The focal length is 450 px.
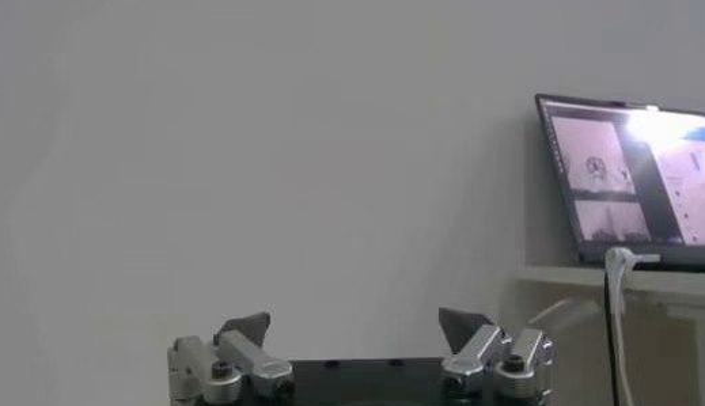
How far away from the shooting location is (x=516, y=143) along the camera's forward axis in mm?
750

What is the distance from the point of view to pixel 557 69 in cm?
79.6

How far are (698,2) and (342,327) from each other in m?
0.978

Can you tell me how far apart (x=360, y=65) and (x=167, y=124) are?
0.935ft

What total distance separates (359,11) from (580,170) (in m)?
0.401

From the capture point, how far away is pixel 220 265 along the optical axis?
570 mm

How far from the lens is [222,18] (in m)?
0.604

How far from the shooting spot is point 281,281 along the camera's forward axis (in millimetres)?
593

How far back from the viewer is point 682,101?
893mm

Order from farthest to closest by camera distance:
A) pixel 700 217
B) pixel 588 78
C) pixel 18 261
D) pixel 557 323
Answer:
pixel 588 78 → pixel 700 217 → pixel 557 323 → pixel 18 261

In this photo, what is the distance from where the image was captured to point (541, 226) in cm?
74.6

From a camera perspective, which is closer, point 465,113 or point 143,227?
point 143,227

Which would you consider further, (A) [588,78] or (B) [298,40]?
(A) [588,78]

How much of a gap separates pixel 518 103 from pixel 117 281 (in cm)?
66.0

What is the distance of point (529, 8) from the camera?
788mm

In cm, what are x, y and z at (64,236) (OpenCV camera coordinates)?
(-33.9, 4.0, 51.4)

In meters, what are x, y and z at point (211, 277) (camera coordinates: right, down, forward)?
(-0.181, 0.096, 0.564)

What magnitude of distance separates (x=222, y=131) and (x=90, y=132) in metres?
0.155

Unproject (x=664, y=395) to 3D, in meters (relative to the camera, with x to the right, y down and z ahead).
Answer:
(0.468, 0.289, 0.660)

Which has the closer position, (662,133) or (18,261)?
(18,261)

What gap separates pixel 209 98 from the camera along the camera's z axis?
0.587 meters

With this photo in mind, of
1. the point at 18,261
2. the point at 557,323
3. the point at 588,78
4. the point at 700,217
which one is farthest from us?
the point at 588,78

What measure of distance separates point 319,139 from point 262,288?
0.722 ft
